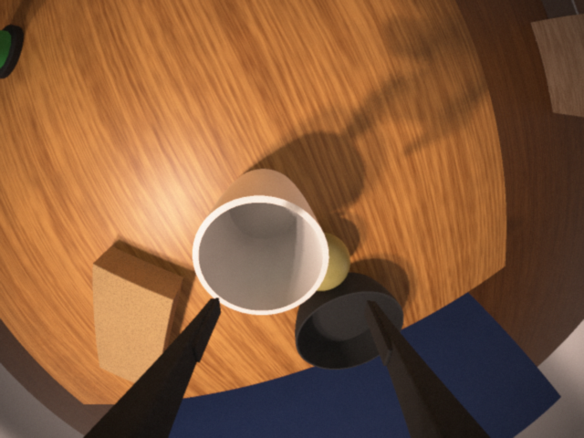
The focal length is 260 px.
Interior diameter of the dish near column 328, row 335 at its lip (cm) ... 14.4
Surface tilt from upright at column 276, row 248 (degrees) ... 4
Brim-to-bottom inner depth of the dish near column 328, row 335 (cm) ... 5.0
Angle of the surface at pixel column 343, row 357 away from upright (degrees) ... 7
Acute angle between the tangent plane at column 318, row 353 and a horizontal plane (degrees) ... 82
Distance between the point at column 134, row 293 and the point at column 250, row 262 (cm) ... 15.8
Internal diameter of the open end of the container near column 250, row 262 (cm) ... 8.9
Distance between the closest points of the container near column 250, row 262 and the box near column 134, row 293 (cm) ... 10.0
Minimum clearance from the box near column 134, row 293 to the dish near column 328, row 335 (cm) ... 15.5
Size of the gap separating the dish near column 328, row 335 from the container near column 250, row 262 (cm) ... 7.2
